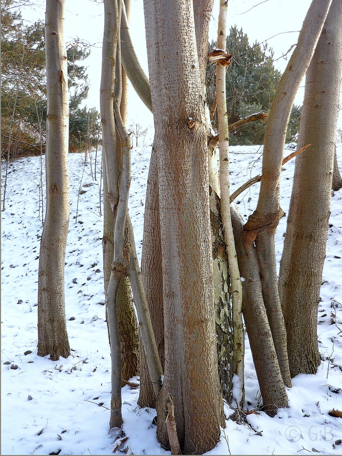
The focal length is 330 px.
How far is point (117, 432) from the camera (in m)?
2.230
